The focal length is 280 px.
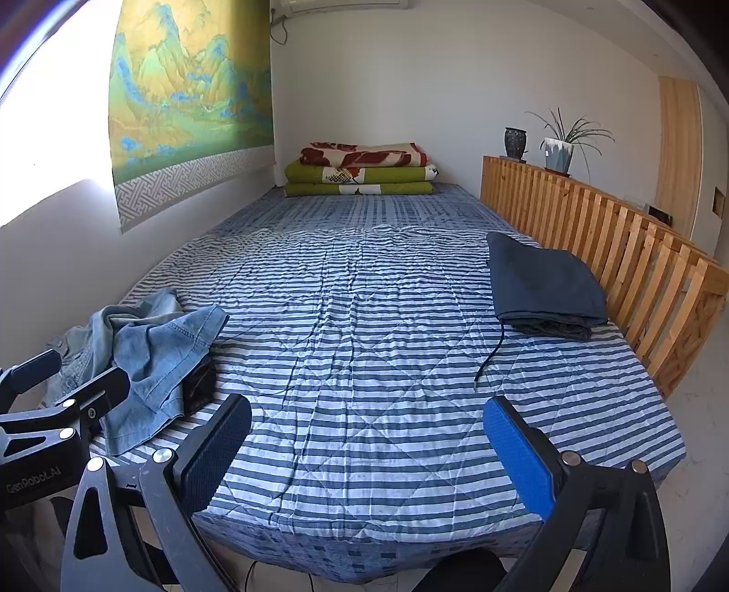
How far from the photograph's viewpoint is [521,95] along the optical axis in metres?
1.438

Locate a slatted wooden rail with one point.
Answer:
(606, 228)

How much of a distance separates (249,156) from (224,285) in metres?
1.185

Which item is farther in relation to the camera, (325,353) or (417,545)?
(325,353)

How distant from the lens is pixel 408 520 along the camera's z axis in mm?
232

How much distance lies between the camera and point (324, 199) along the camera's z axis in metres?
1.451

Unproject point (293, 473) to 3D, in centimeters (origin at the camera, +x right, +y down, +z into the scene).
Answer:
(-8.6, 19.4, 28.4)

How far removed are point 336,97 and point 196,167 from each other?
1.259 m

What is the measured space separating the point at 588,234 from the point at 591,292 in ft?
1.031

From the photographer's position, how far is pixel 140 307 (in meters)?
0.518

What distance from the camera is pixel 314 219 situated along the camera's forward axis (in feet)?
3.713

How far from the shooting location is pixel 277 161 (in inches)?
75.10

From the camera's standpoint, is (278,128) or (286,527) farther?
(278,128)

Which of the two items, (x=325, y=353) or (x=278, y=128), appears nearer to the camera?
(x=325, y=353)

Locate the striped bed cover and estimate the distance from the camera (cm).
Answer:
[365, 319], 52.6 cm

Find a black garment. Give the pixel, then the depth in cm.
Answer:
(201, 387), 37.9 cm

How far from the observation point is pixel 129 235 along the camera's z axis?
2.209 ft

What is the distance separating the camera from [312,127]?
1.756 meters

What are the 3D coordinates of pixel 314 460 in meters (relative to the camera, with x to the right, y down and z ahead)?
(-0.062, 0.181, 0.299)

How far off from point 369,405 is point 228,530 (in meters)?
0.254
